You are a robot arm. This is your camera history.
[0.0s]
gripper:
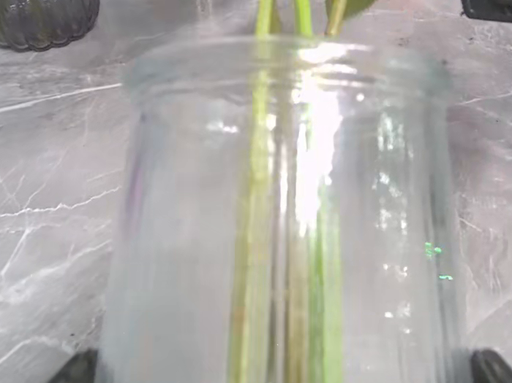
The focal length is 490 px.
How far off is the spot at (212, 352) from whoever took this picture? The spot at (212, 352) has a depth from the camera of 74 mm.
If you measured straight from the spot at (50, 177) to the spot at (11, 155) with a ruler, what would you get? The distance separating the spot at (50, 177) and the spot at (11, 155) is roughly 39 mm.
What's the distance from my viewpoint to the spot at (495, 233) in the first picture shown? Seen from the camera, the spot at (495, 233) in the first picture shown lies at a depth of 291 mm.
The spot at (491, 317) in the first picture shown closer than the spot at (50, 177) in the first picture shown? Yep
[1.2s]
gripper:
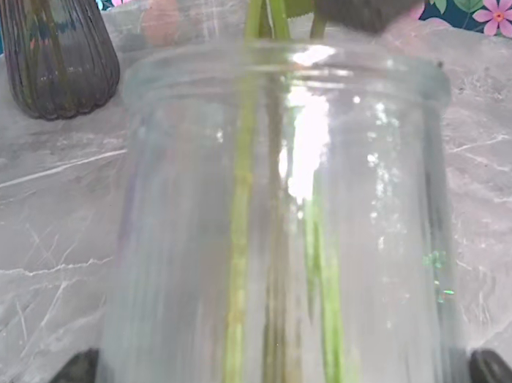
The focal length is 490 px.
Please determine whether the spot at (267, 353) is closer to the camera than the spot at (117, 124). Yep
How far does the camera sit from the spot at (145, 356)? The spot at (145, 356) sits 77 mm from the camera.
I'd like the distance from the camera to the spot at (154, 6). Judging by eye, the spot at (154, 6) is 685 mm from the camera.
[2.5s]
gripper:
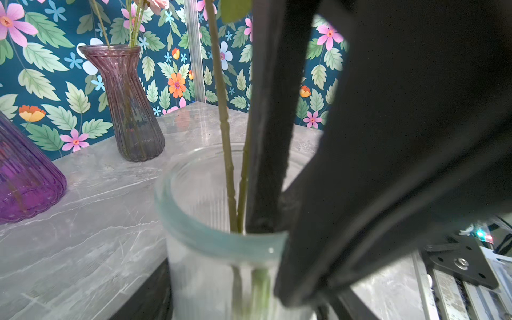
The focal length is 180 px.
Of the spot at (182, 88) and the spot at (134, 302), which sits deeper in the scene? Of the spot at (182, 88) and the spot at (134, 302), the one sitting further away is the spot at (182, 88).
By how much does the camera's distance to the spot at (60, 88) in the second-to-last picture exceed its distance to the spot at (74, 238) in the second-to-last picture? Relative to the camera, the spot at (60, 88) in the second-to-last picture is deeper than the spot at (74, 238) in the second-to-last picture by 93 mm.
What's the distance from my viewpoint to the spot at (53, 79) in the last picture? The image puts the spot at (53, 79) in the last picture at a depth of 413 mm.
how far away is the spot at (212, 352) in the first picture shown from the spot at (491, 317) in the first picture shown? The spot at (491, 317) in the first picture shown and the spot at (212, 352) in the first picture shown are 226 mm apart.
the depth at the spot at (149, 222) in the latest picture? In camera coordinates, the spot at (149, 222) in the latest picture has a depth of 292 mm.
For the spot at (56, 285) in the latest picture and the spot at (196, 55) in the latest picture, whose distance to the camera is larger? Checking the spot at (56, 285) in the latest picture against the spot at (196, 55) in the latest picture, the farther from the camera turns out to be the spot at (196, 55) in the latest picture.
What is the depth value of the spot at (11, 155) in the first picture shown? The z-distance from the camera to the spot at (11, 155) in the first picture shown is 341 mm.
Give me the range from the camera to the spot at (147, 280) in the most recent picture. The range from the camera to the spot at (147, 280) in the most recent picture is 70 mm.
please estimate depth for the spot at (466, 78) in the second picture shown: The z-distance from the camera to the spot at (466, 78) in the second picture shown is 501 mm.
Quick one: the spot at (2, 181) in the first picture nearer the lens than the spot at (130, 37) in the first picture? Yep
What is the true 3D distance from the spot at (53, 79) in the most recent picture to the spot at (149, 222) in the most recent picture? Going straight from the spot at (53, 79) in the most recent picture to the spot at (149, 222) in the most recent picture covers 416 mm.
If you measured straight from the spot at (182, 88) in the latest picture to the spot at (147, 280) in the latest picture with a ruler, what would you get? distance from the spot at (182, 88) in the latest picture to the spot at (147, 280) in the latest picture is roughly 774 mm
